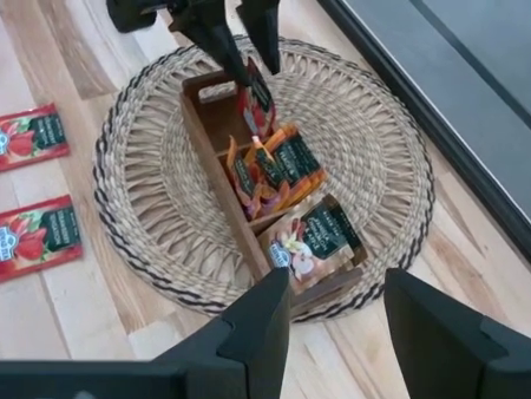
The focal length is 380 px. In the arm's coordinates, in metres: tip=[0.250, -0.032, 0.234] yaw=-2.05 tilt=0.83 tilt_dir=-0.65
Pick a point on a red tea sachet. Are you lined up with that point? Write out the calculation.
Red tea sachet: at (31, 234)
Going straight down, the gripper lands at: (259, 361)
Offset right in the image: about -0.210 m
Offset up in the image: about 0.102 m
Image right, in the arm's axes = (cos(yaw), sin(yaw)) = (cos(-2.05), sin(-2.05)) = (-0.461, -0.887)
Image up, in the arm's axes = (-sin(yaw), cos(yaw)) = (0.887, -0.461)
Move = offset right * image right + offset up * image up = -0.210 * (-0.461, -0.887) + 0.102 * (0.887, -0.461) = (0.187, 0.139) m
Goal = tip + move = (0.250, -0.032) + (0.187, 0.139) = (0.437, 0.107) m
Length of the move = sqrt(0.187^2 + 0.139^2) = 0.233 m
Lined up (within 0.02 m)? 0.233 >= 0.02, so no
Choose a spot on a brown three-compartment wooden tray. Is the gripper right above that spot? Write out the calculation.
Brown three-compartment wooden tray: at (214, 122)
Going straight down, the gripper lands at: (259, 361)
Offset right in the image: about -0.060 m
Offset up in the image: about 0.231 m
Image right, in the arm's axes = (cos(yaw), sin(yaw)) = (cos(-2.05), sin(-2.05)) = (-0.461, -0.887)
Image up, in the arm's axes = (-sin(yaw), cos(yaw)) = (0.887, -0.461)
Move = offset right * image right + offset up * image up = -0.060 * (-0.461, -0.887) + 0.231 * (0.887, -0.461) = (0.233, -0.053) m
Goal = tip + move = (0.250, -0.032) + (0.233, -0.053) = (0.483, -0.085) m
Length of the move = sqrt(0.233^2 + (-0.053)^2) = 0.239 m
Lined up (within 0.02 m)? 0.239 >= 0.02, so no
